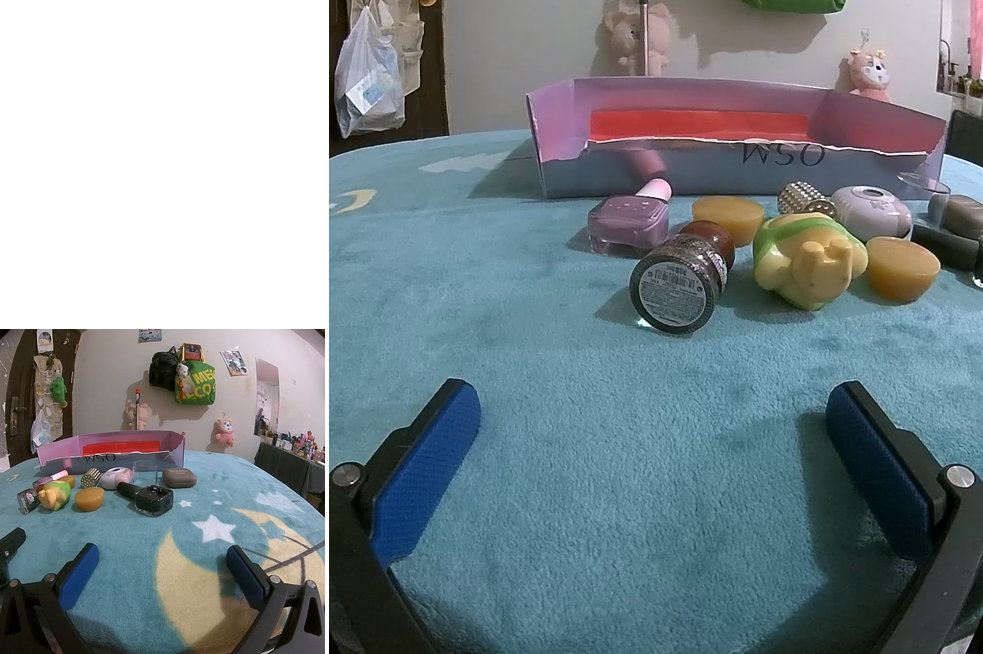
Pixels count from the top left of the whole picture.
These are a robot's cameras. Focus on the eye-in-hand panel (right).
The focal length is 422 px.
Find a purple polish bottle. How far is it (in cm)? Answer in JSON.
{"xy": [630, 222], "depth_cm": 19.5}
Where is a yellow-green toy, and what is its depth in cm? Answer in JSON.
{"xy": [812, 257], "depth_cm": 14.2}
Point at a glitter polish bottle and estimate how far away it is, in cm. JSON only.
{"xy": [678, 277], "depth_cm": 14.0}
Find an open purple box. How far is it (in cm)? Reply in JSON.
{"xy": [722, 172], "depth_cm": 26.3}
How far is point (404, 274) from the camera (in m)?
0.181
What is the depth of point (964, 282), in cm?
17.4
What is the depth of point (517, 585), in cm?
6.6
